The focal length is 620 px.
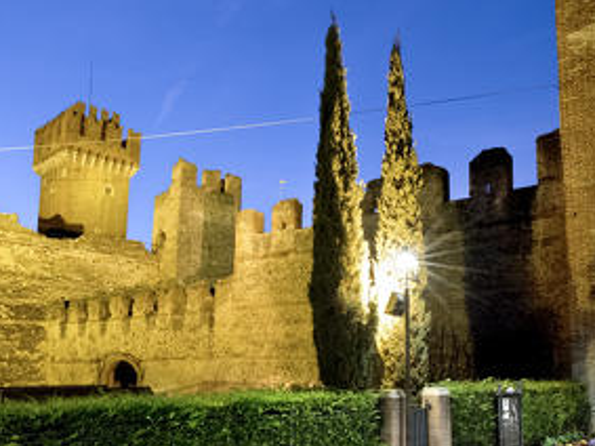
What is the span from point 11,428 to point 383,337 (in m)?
7.06

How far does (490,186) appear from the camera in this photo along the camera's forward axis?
17.9m

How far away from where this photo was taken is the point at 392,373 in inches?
431

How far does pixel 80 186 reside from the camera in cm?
3543

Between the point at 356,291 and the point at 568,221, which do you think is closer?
the point at 356,291

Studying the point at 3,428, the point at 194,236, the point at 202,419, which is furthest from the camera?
the point at 194,236

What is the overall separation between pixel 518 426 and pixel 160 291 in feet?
52.1

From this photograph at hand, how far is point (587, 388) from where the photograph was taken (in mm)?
13867

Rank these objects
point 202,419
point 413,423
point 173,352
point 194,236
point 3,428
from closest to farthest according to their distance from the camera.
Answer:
1. point 3,428
2. point 202,419
3. point 413,423
4. point 173,352
5. point 194,236

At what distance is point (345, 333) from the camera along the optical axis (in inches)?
436

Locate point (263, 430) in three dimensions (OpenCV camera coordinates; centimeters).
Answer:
(-38, 239, 711)

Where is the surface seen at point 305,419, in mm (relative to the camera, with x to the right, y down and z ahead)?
(113, 2432, 7609)

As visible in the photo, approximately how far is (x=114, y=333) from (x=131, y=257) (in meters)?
6.21

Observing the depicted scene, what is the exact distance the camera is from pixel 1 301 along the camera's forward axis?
26.1 metres

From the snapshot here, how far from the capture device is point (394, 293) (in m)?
11.1

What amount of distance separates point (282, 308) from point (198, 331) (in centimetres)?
395

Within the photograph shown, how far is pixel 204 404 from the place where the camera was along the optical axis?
6.61 meters

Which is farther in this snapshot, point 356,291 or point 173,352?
point 173,352

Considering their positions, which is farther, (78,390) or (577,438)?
(78,390)

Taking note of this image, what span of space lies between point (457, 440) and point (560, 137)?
373 inches

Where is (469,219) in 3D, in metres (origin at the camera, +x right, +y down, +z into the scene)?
(5.09, -0.07, 18.19)

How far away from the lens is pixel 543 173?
16901mm

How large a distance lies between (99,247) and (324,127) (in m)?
19.9
